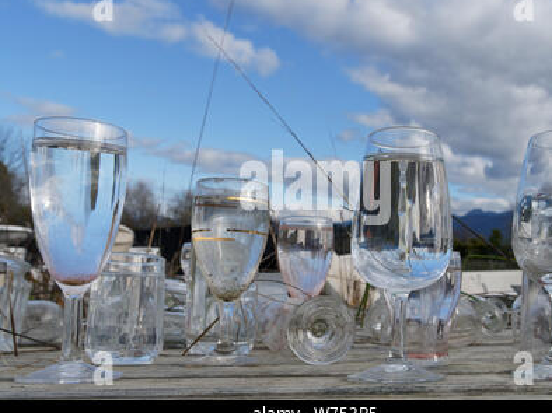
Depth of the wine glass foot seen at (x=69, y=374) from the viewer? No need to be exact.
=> roughly 58 cm
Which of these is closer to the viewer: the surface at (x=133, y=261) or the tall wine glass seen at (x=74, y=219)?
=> the tall wine glass seen at (x=74, y=219)
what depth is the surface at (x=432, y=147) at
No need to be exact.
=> roughly 63 cm
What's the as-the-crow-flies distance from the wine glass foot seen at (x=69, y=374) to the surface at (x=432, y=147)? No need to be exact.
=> roughly 29 cm
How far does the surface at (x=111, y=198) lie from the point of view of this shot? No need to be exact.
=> roughly 61 cm
